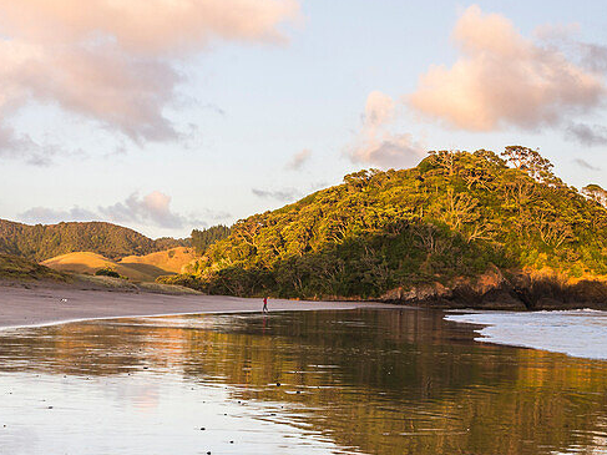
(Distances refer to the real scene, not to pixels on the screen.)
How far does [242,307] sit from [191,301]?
1009 cm

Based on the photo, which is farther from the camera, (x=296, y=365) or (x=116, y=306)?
(x=116, y=306)

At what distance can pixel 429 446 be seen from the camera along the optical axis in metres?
7.42

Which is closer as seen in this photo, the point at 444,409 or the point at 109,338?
the point at 444,409

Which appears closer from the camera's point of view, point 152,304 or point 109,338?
point 109,338

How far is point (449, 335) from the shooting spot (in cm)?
3181

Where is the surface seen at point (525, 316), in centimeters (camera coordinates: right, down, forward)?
(2079, 832, 7335)

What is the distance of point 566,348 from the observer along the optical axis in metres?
24.2

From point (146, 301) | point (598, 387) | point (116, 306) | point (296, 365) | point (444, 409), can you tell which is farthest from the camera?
point (146, 301)

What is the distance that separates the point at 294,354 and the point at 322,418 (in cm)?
1015

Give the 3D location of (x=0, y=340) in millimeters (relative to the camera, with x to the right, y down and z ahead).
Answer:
(-7042, 2708, 19569)

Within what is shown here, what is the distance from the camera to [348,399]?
1089cm

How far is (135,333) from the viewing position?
26.3m

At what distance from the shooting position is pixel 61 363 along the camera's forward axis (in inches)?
578

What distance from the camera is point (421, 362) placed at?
1766 cm

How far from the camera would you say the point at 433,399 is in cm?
1100

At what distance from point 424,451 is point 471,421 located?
201cm

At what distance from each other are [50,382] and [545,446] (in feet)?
23.8

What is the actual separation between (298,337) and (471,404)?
55.9 feet

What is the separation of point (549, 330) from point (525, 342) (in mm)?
10870

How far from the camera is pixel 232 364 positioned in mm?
16058

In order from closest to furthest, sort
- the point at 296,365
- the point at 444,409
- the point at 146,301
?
the point at 444,409, the point at 296,365, the point at 146,301

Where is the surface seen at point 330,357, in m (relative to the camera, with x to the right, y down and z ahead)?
(0.67, 3.05, 18.72)
